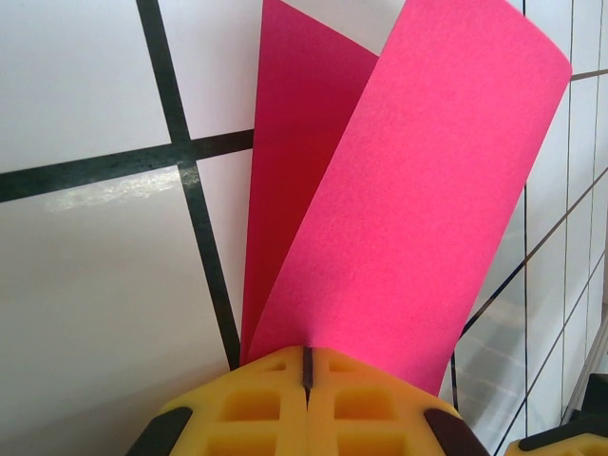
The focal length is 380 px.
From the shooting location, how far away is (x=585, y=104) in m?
0.302

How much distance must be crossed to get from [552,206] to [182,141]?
27.2cm

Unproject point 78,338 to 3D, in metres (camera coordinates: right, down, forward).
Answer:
(-0.037, 0.018, 0.062)

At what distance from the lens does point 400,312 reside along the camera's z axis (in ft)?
0.334

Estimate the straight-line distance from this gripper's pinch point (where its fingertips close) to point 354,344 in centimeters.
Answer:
1.4

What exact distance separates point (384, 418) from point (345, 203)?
4.4cm

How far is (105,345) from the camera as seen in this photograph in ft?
0.213

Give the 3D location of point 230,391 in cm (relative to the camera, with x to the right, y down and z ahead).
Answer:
(-1.4, 3.0, 7.0)

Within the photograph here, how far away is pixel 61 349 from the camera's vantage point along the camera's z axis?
60 millimetres

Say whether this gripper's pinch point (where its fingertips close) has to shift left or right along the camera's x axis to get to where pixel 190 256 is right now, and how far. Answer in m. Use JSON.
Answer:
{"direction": "left", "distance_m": 0.024}

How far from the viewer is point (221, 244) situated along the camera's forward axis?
0.260 ft

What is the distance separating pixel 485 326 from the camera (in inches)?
7.44

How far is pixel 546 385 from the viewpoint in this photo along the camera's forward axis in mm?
294

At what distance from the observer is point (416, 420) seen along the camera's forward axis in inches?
2.39

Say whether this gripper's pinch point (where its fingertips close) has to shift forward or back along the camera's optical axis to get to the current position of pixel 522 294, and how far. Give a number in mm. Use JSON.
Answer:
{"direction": "forward", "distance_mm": 134}

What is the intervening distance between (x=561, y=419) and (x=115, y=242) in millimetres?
435

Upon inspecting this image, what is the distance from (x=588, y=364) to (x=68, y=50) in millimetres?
543

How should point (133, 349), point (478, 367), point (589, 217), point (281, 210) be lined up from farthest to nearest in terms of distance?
1. point (589, 217)
2. point (478, 367)
3. point (281, 210)
4. point (133, 349)

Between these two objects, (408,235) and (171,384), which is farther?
(408,235)

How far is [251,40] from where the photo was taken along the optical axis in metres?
0.080

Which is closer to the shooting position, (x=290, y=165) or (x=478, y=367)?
(x=290, y=165)

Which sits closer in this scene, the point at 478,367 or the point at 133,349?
the point at 133,349

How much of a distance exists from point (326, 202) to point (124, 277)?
0.142ft

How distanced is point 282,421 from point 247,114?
6.0cm

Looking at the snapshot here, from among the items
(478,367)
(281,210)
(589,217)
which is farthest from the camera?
(589,217)

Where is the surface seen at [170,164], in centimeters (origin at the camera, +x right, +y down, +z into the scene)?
(-2.5, -1.2, 7.0)

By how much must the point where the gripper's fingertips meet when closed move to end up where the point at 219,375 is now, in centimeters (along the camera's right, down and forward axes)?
(-1.9, -0.2, -1.2)
